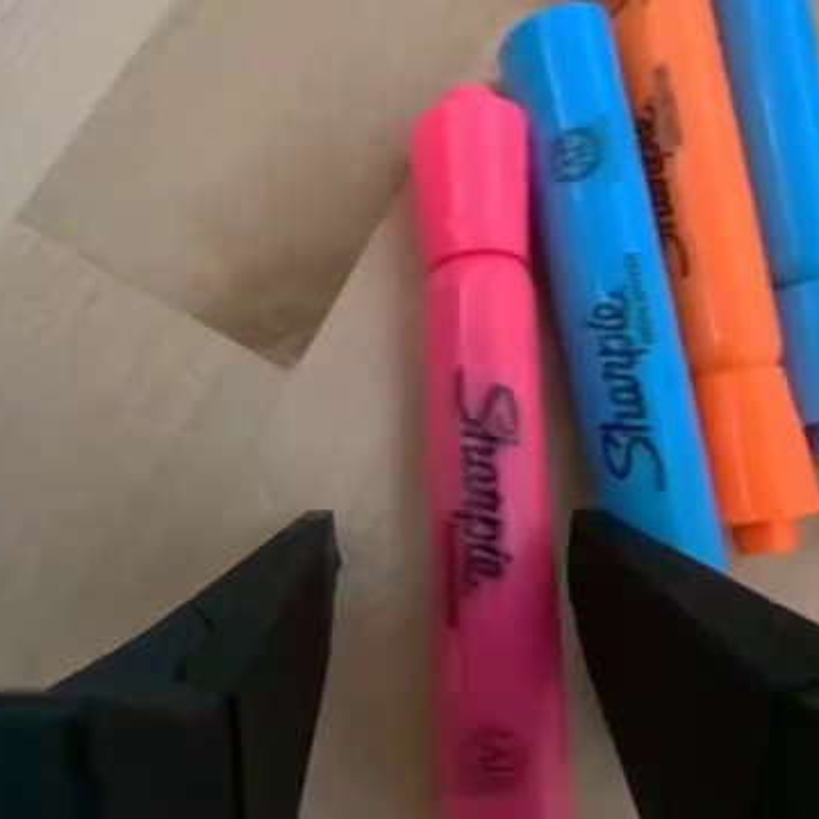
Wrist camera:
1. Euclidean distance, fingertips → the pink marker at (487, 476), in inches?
0.6 inches away.
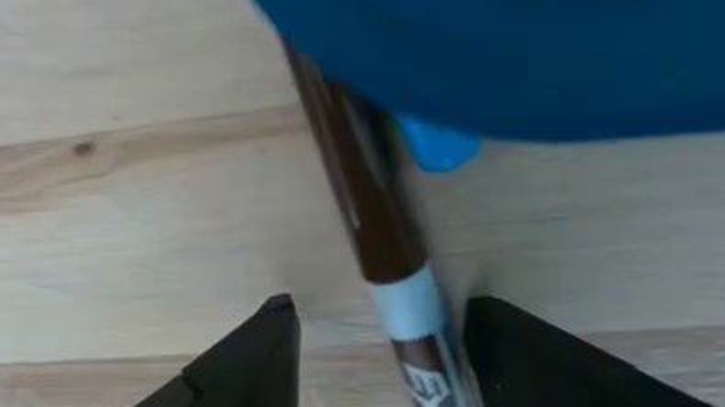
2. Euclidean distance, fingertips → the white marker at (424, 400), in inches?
0.6 inches away.
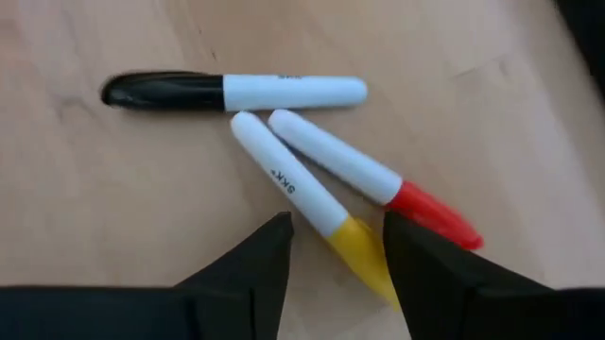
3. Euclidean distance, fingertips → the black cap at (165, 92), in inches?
2.8 inches away.
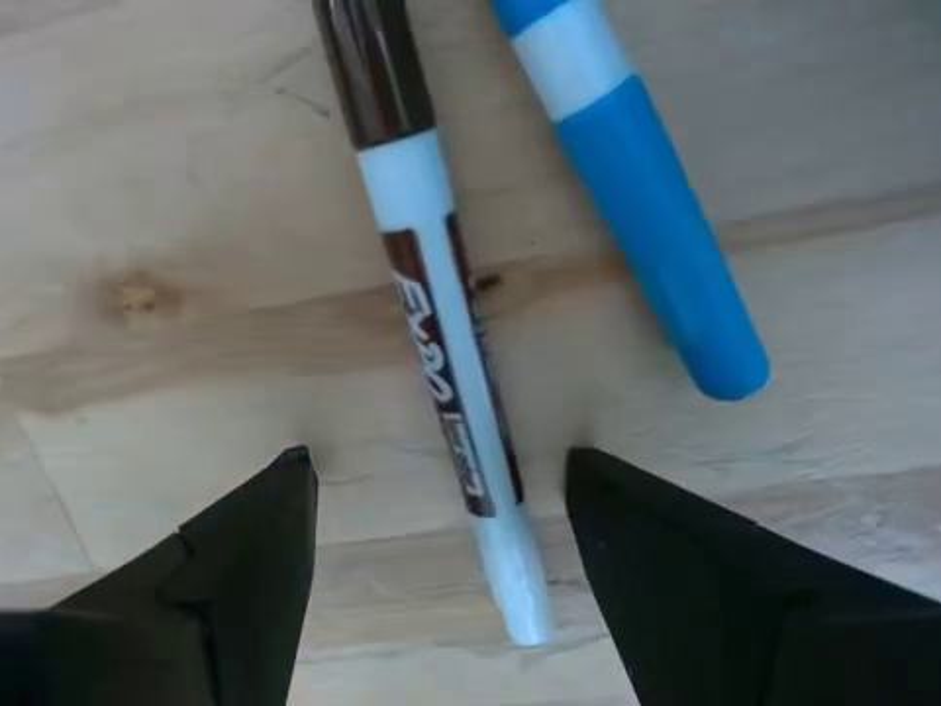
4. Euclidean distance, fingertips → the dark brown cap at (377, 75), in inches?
2.5 inches away.
